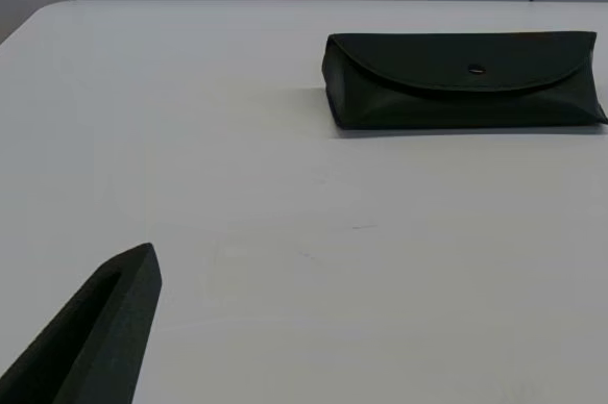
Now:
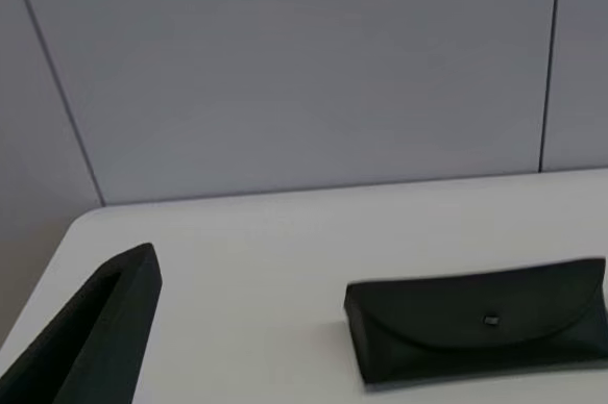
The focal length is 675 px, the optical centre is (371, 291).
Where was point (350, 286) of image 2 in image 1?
[332, 38]
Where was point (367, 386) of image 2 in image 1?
[341, 132]
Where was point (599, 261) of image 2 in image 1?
[590, 34]
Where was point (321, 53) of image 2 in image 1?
out of view
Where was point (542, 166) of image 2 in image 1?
out of view
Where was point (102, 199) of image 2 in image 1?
out of view
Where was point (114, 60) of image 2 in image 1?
out of view
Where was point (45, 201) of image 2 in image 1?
out of view
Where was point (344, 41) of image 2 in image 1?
out of view
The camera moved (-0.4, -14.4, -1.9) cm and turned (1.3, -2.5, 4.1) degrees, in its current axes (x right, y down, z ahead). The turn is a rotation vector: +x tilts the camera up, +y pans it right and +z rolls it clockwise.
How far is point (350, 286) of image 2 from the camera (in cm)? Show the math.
Match in image 1: (332, 38)
Lens distortion: small
Corrected for the turn = (332, 38) rotated by (-1.3, 2.5, -4.1) degrees = (344, 58)
Shift in y = 58 - 286 = -228 px
Pixels from centre = 58 - 291 = -233 px
Depth = (focal length * move down - pixels from centre * move ahead) / shift = (675 * (-14.4) - (-233) * (-1.9)) / (-228) = (-9720 - 442.7) / (-228) = -10162.7 / (-228) = 44.6 cm
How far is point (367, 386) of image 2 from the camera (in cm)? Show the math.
Match in image 1: (341, 132)
Lens distortion: small
Corrected for the turn = (341, 132) rotated by (-1.3, 2.5, -4.1) degrees = (360, 150)
Shift in y = 150 - 386 = -236 px
Pixels from centre = 150 - 291 = -141 px
Depth = (focal length * move down - pixels from centre * move ahead) / shift = (675 * (-14.4) - (-141) * (-1.9)) / (-236) = (-9720 - 267.9) / (-236) = -9987.9 / (-236) = 42.3 cm
